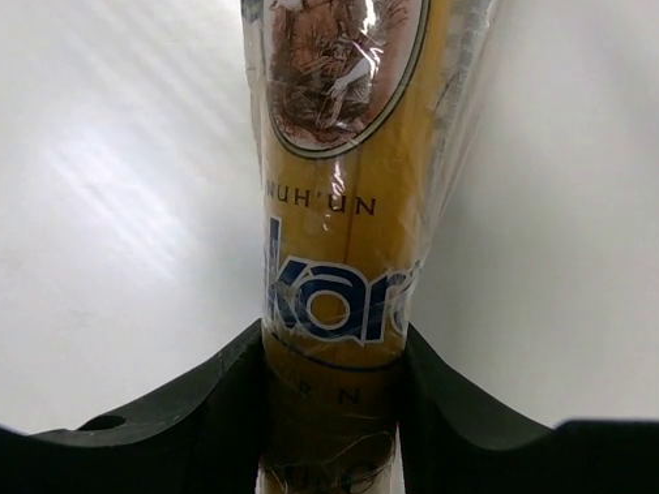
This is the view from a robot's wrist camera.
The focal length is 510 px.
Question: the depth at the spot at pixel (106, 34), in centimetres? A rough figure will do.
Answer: 14

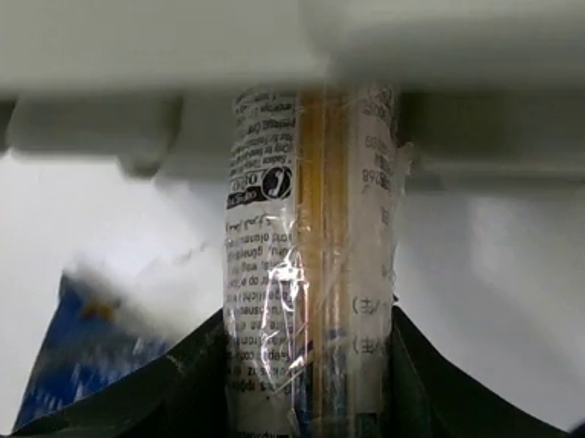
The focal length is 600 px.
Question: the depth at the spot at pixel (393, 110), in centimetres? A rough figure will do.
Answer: 13

